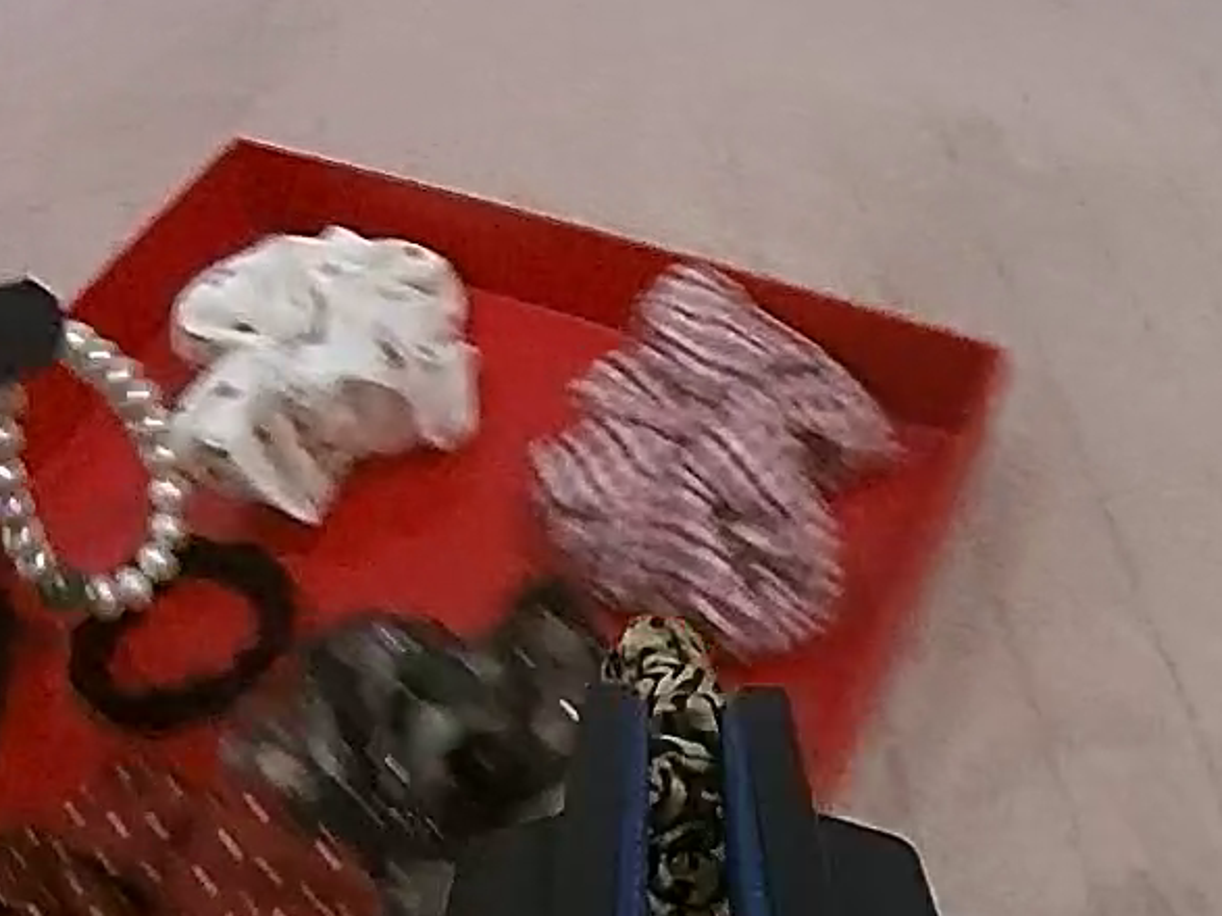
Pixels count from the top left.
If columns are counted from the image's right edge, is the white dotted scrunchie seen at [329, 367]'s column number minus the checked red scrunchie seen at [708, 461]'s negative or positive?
Positive.
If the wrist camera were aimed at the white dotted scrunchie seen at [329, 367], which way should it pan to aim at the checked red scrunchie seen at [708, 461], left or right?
Right.
